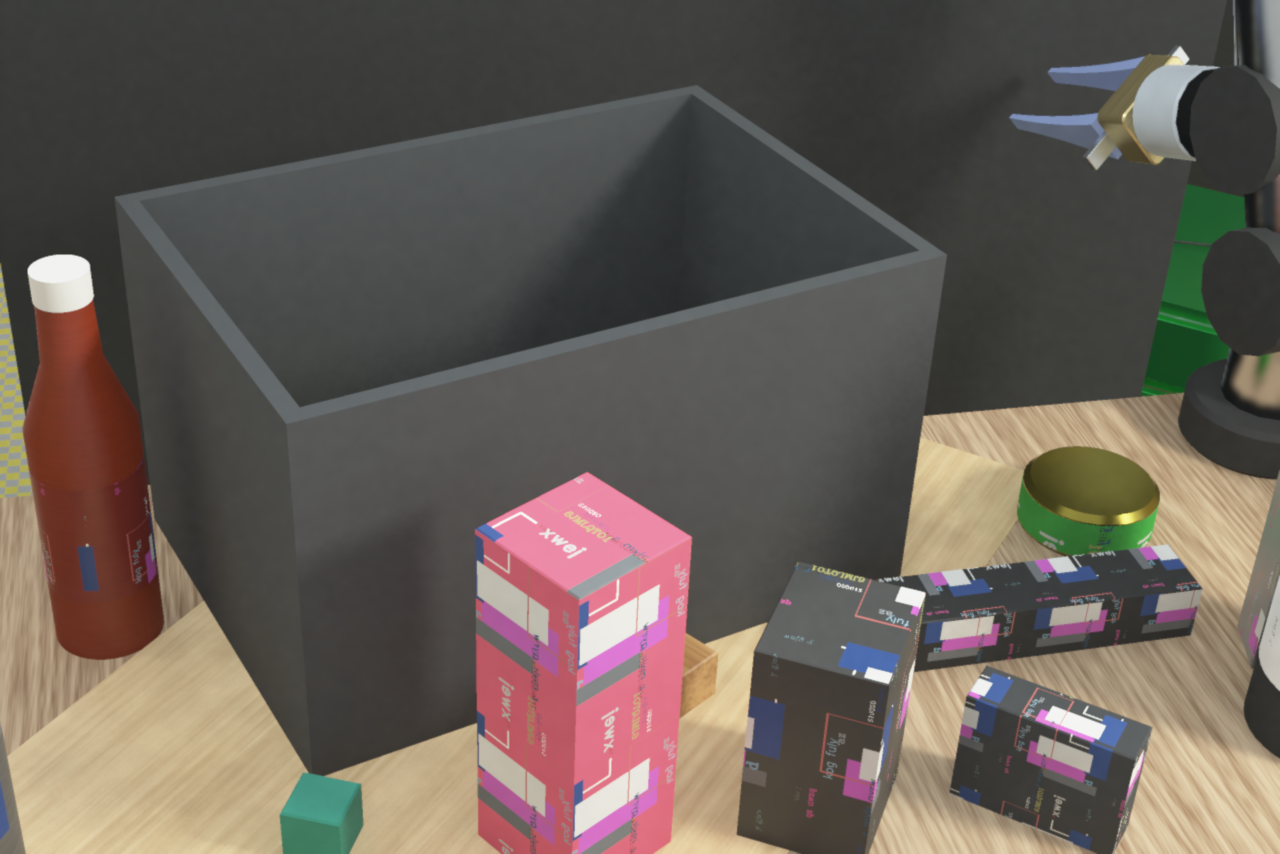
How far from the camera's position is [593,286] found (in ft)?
4.039

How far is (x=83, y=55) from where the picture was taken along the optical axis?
4.293ft

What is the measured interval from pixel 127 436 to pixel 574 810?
0.319m

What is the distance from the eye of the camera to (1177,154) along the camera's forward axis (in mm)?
1287

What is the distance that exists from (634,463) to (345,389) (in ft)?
0.879

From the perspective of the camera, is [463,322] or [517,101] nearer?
[463,322]

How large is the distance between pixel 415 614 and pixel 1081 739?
33.8 centimetres

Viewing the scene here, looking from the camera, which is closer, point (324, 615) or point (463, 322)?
point (324, 615)

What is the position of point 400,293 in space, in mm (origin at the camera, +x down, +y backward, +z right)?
(-82, -1156, -148)

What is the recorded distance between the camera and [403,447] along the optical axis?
894mm

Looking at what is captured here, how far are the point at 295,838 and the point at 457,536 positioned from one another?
0.167 m

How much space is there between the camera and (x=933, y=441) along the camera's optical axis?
1.270 meters

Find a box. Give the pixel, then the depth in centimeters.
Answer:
[828,711], 88.7 centimeters

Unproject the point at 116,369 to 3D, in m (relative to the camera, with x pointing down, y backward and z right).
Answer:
(-0.044, -1.446, -0.404)

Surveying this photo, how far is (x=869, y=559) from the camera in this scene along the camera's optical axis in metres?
1.116

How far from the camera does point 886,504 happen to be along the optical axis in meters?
1.099

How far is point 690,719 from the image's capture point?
1023 millimetres

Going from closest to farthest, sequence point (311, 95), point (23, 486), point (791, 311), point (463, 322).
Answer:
1. point (791, 311)
2. point (463, 322)
3. point (311, 95)
4. point (23, 486)
